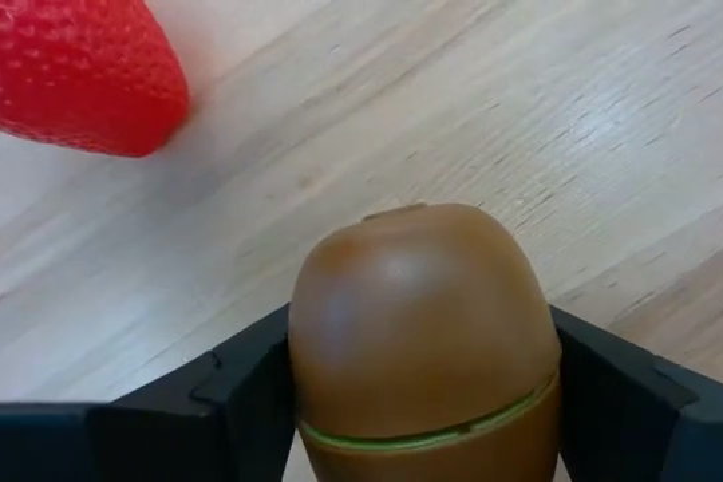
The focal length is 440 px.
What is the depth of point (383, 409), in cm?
6.9
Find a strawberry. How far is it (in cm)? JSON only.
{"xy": [70, 67], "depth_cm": 7.1}
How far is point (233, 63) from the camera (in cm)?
9.6
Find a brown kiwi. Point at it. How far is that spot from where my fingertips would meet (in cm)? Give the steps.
Where the fingertips would meet: pixel (428, 321), depth ≈ 11.0 cm
Brown kiwi: pixel (422, 334), depth ≈ 6.8 cm
Ahead = object depth - fingertip depth = 6.8 - 11.0 = -4.2 cm
Right of the fingertips ≈ -0.5 cm
Down from the fingertips ≈ -0.5 cm
Straight-line distance = sqrt(ahead^2 + right^2 + down^2) = sqrt((-4.2)^2 + (-0.5)^2 + (-0.5)^2) = 4.3 cm
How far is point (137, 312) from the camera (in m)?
0.107
